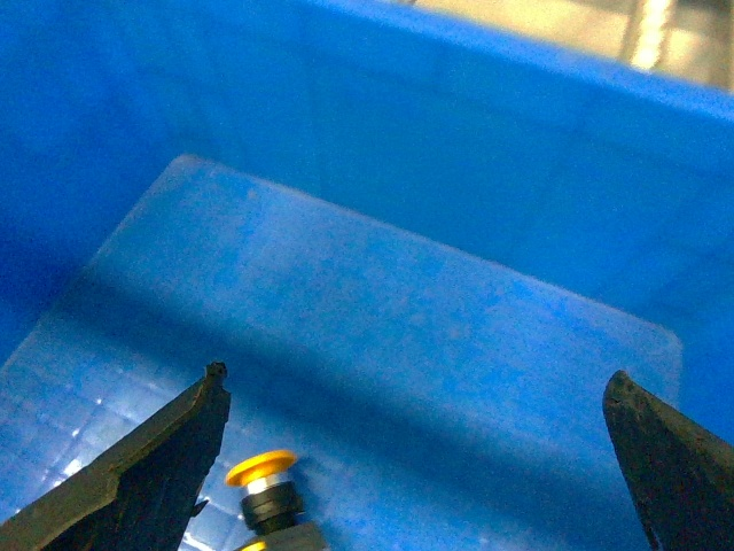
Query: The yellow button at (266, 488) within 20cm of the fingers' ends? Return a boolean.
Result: true
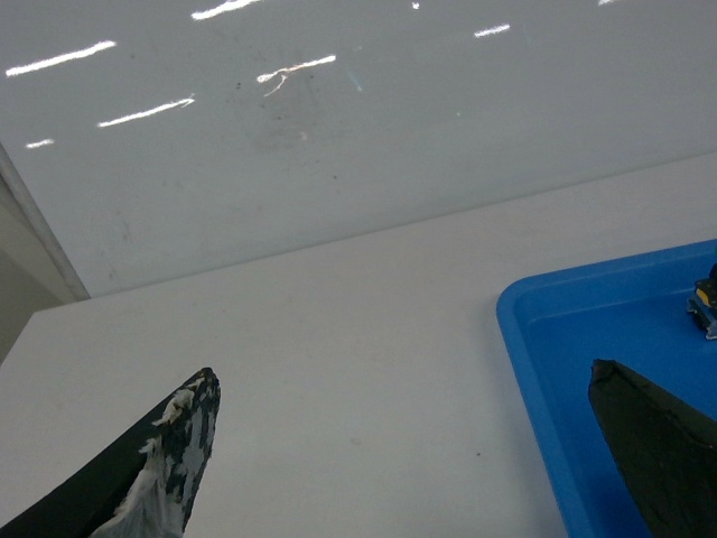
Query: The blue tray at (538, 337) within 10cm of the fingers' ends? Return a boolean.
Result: false
